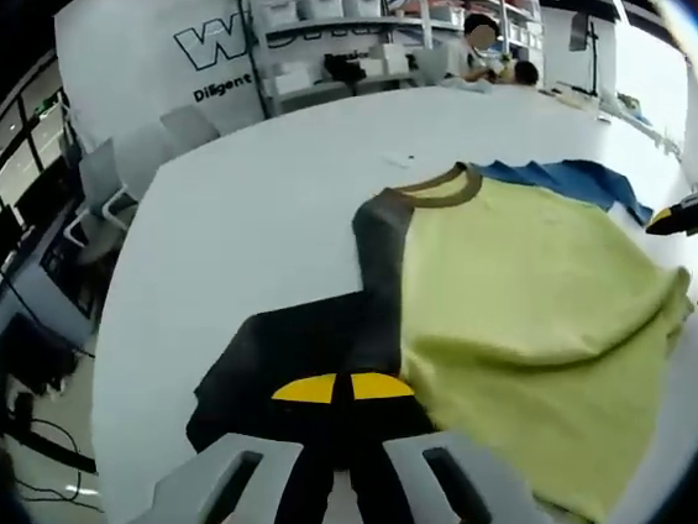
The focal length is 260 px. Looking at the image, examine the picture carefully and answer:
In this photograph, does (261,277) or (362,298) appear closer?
(362,298)

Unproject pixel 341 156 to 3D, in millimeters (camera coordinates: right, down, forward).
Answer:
(-11, -170, 400)

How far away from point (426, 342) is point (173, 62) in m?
2.57

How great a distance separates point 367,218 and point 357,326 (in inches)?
4.73

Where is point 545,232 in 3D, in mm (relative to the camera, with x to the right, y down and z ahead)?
(200, -28, 211)

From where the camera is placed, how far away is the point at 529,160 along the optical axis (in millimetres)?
334

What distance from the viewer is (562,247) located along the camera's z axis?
0.636 feet

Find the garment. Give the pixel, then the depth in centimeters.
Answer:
[521, 304], 16.4 centimeters

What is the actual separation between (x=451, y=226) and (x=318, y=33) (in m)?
2.68

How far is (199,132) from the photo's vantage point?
54.50 inches

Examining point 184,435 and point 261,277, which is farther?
point 261,277

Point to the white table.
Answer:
(237, 218)

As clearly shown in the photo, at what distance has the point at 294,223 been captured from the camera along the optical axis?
0.28 metres

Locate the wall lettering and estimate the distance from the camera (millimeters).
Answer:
(231, 42), 1497 millimeters

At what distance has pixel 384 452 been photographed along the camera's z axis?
56mm

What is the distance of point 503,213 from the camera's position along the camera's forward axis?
0.791 feet

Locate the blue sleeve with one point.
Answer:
(577, 181)

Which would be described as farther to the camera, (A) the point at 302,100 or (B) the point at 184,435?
(A) the point at 302,100

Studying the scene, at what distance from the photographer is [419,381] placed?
5.31 inches

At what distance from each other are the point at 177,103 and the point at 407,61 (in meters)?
2.08

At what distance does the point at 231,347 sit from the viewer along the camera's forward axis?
0.17 m
